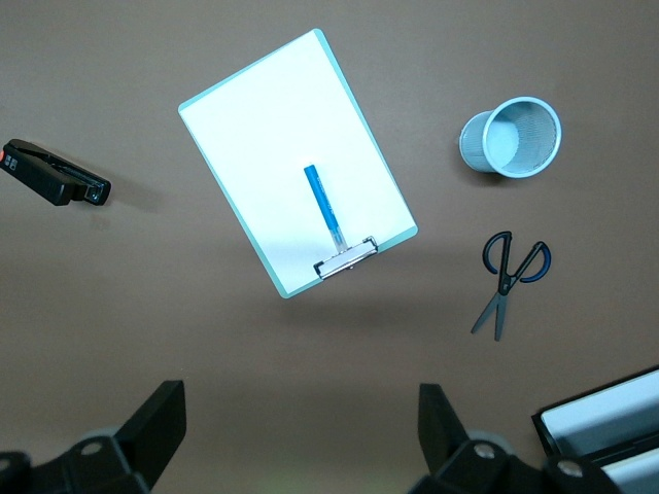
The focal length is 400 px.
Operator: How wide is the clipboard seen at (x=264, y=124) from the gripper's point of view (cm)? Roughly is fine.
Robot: 22 cm wide.
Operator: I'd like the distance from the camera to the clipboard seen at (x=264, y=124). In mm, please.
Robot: I'd say 547 mm.
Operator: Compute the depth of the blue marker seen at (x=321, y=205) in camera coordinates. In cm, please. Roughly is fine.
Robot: Roughly 55 cm.
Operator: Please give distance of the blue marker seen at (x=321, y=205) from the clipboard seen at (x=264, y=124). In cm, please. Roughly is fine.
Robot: 14 cm or so.
